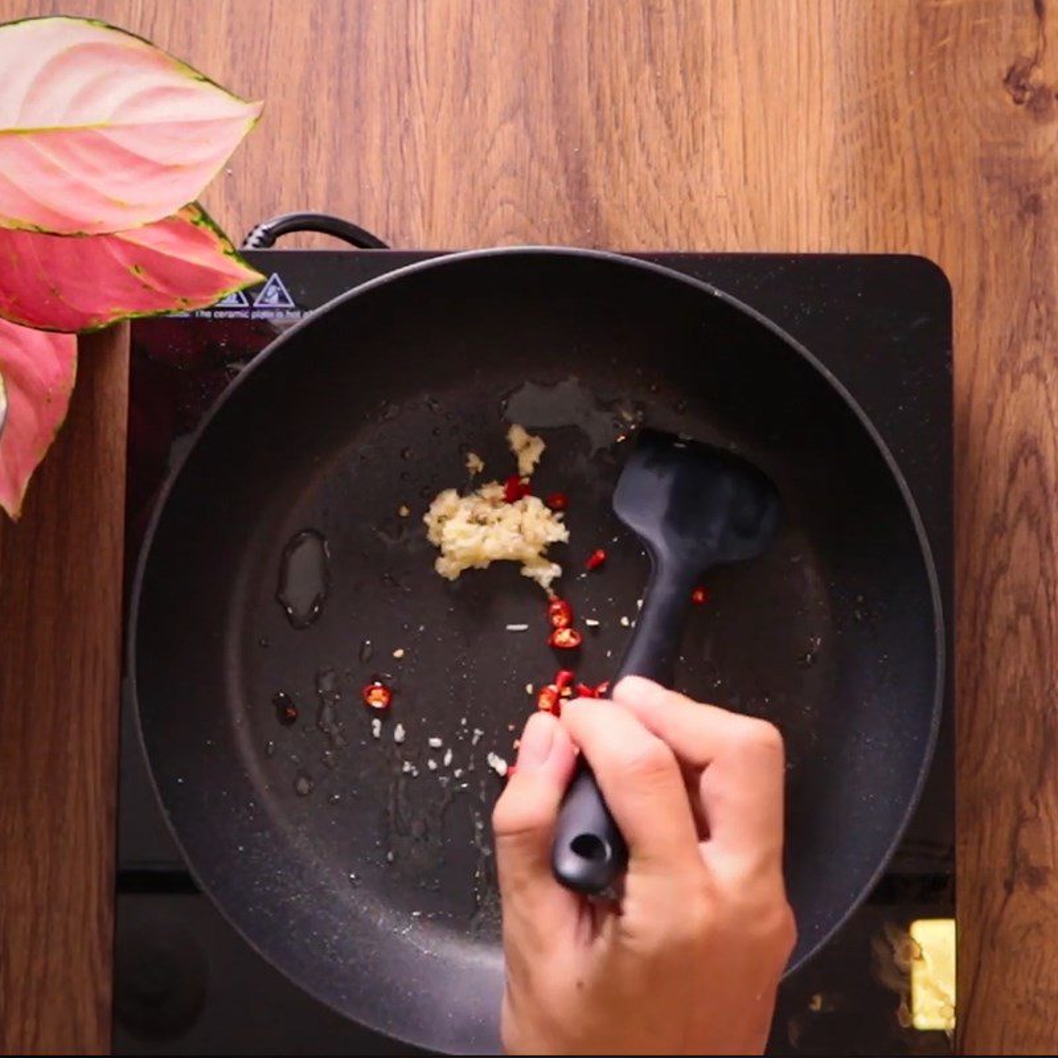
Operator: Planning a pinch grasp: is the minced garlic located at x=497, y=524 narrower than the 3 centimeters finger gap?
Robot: No.
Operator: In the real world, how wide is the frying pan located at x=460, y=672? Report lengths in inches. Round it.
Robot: Looks like 11 inches.
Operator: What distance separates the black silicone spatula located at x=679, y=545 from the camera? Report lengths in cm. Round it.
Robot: The camera is 67 centimeters from the black silicone spatula located at x=679, y=545.
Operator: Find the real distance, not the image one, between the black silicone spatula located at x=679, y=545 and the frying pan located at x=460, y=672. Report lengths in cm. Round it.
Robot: Roughly 9 centimeters.
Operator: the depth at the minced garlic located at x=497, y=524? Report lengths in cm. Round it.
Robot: The depth is 68 centimeters.
